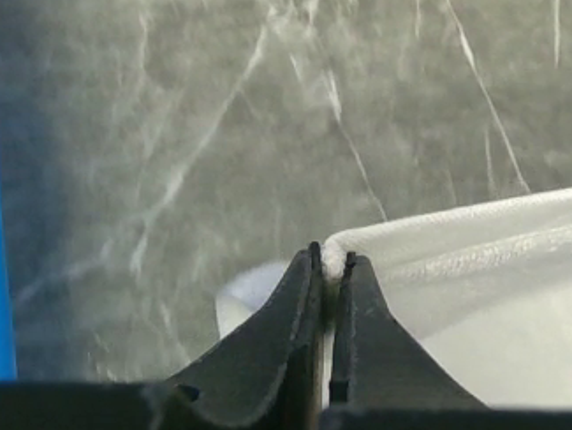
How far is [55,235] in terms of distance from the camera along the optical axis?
35.8cm

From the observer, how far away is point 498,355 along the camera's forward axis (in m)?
0.38

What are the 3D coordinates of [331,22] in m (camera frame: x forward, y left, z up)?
(0.420, -0.028, 0.119)

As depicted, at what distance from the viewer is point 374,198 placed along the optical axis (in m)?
0.40

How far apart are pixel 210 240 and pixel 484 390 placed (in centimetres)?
16.9

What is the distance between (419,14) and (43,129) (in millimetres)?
236

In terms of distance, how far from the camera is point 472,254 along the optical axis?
0.18 meters

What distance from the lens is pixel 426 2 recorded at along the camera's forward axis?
17.25 inches

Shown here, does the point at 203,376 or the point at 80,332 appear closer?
the point at 203,376

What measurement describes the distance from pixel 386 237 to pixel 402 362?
0.07 metres

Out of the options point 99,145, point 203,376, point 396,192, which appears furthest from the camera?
point 396,192

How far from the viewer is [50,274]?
0.35 metres

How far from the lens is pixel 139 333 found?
1.159ft

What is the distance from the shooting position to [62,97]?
0.38 metres

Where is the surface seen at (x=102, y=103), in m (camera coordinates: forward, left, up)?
(0.380, 0.097, 0.060)

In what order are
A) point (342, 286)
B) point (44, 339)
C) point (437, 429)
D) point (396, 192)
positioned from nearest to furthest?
point (437, 429)
point (342, 286)
point (44, 339)
point (396, 192)

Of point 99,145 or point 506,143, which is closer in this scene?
point 99,145

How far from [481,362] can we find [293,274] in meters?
0.27

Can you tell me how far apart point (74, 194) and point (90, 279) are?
45 millimetres

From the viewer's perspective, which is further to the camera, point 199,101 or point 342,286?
point 199,101

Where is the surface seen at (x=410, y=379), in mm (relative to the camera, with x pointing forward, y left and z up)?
(82, -15, -20)

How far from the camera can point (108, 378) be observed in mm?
345

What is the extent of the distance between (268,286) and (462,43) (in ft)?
0.67
